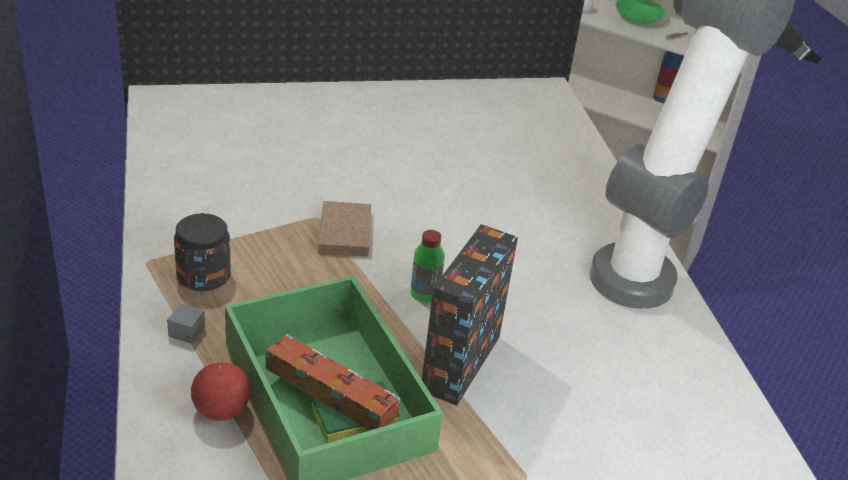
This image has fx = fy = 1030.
Prompt: Checking: how far is the box at (344,228) from the block at (186,323)? Tell me briefly.
Response: Around 0.35 metres.

Prompt: Estimate how far from the lens the box at (344,228) is. Tell me briefly.
Response: It's roughly 1.74 metres from the lens.

Prompt: Distance between the spot at (670,276) and the spot at (674,41) please
Tell me briefly.
Response: Somewhere around 1.09 metres.

Prompt: camera to the block at (186,323) distance pls
Tell me briefly.
Response: It's about 1.50 metres away.

Prompt: I want to know how far the spot at (371,215) is from the camera. Tell me briefly.
Response: Looks like 1.81 metres.

Prompt: am i right that the spot at (758,233) is further from camera than the spot at (674,41)
Response: Yes

Prompt: depth check: the spot at (647,90) vs the spot at (356,319), which is farther
Tell me briefly.
Response: Probably the spot at (647,90).

Prompt: The spot at (670,276) — depth? Tell me briefly.
Response: Roughly 1.70 metres from the viewpoint.

